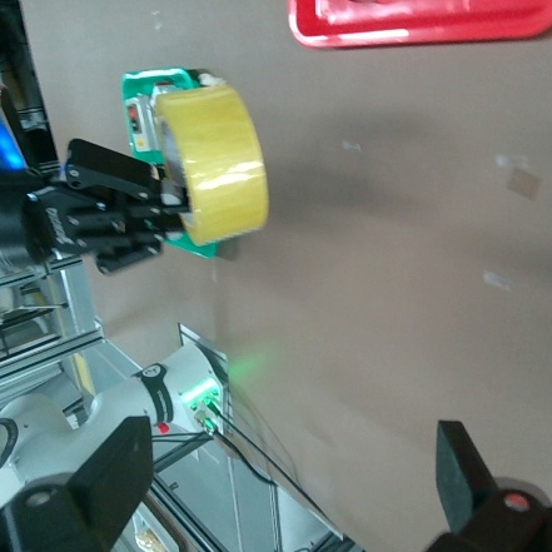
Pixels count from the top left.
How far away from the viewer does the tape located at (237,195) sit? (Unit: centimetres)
roughly 39.7 cm
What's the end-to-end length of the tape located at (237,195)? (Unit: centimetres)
roughly 12.7 cm
